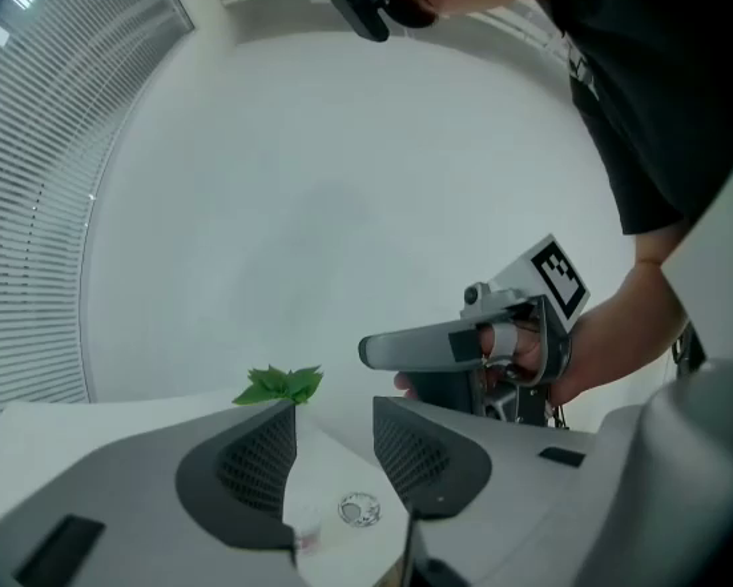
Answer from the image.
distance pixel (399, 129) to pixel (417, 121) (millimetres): 106
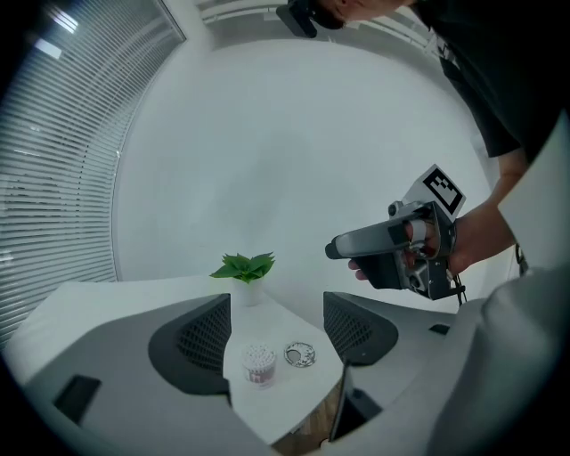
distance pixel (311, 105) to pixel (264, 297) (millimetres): 997
